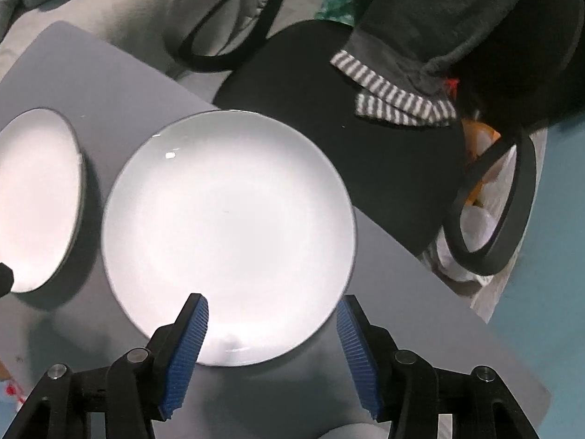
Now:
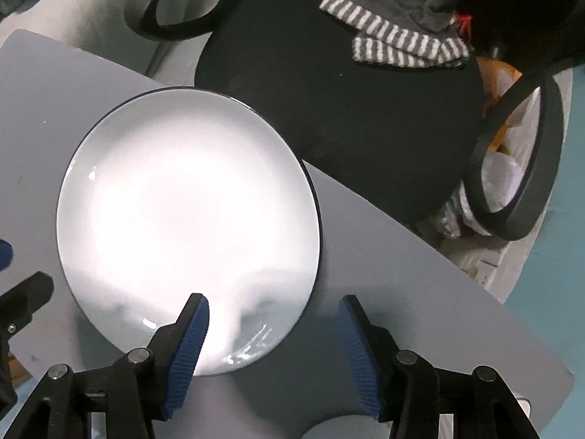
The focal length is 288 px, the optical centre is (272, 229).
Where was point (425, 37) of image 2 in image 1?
[420, 98]
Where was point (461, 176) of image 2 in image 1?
[442, 224]
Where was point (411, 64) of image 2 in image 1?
[406, 122]
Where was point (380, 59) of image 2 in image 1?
[379, 115]
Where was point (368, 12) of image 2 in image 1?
[373, 72]
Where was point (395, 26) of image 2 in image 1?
[394, 87]
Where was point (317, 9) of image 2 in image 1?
[328, 64]
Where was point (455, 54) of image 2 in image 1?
[445, 115]
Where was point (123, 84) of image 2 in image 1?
[175, 98]
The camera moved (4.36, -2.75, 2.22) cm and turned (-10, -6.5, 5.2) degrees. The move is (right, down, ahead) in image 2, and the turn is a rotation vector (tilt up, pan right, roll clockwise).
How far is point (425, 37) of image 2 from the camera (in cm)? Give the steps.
Match in image 1: (420, 98)
Lens distortion: too large to triangulate
Depth by eye ≈ 30.7 cm
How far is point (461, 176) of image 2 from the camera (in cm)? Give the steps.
Match in image 1: (442, 224)
Lens distortion: too large to triangulate
Depth by eye ≈ 35.8 cm
